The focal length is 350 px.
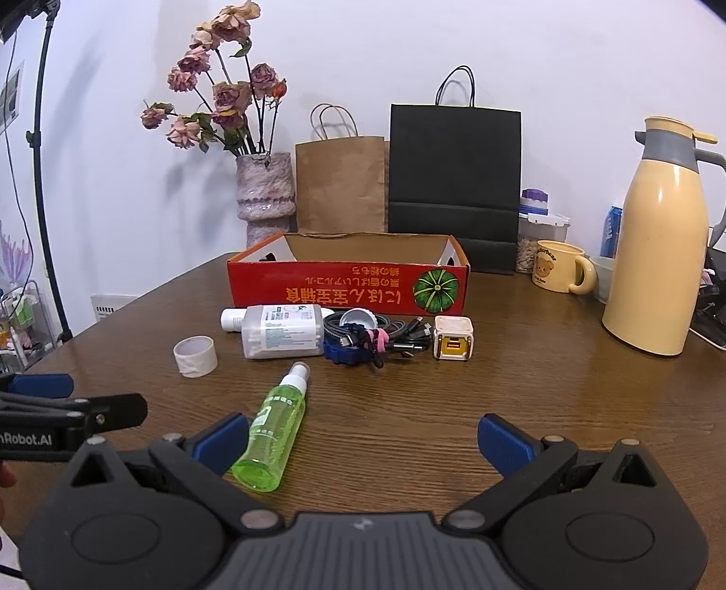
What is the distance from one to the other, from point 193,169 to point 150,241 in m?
0.291

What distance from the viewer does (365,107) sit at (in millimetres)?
718

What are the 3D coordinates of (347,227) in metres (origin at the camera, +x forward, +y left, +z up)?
(0.742, 0.032, 0.143)

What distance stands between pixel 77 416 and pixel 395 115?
2.204 feet

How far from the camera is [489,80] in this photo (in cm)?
63.5

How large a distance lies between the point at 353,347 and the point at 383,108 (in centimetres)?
60.3

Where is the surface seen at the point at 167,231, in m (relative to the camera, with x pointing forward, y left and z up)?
(0.940, 0.589, 0.207)

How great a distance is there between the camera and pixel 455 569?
0.039 m

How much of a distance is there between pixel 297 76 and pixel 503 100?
0.472m

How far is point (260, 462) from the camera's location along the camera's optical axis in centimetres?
18.6

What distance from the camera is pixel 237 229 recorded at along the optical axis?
88.9 cm

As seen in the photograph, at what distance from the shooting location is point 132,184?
0.911 meters

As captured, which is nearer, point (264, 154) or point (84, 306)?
point (264, 154)

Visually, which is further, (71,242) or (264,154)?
(71,242)

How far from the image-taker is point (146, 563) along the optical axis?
0.112 feet

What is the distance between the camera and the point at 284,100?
29.34 inches

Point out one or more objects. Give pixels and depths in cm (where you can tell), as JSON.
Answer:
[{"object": "white charger cube", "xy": [453, 337], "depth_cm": 34.2}, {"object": "green spray bottle", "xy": [275, 427], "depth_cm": 21.5}, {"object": "yellow thermos jug", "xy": [659, 260], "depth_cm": 31.6}, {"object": "clear white-capped bottle", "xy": [277, 331]}, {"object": "bear mug", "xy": [556, 272], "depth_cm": 55.3}, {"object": "white tape roll", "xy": [195, 355]}]

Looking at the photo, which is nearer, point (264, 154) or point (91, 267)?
point (264, 154)
